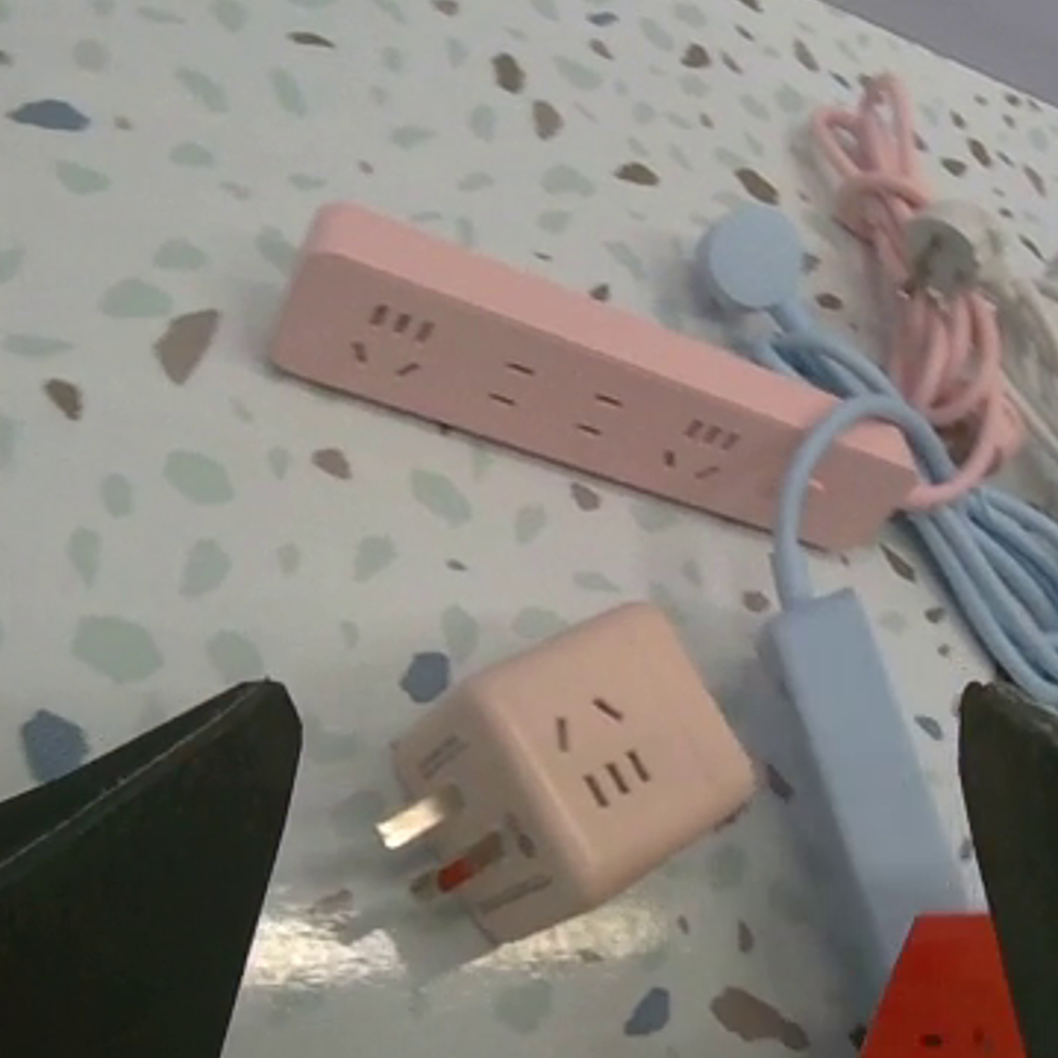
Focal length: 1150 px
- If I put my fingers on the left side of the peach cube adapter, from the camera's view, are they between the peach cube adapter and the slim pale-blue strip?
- no
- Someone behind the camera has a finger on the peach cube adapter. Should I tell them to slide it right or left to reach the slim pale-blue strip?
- right
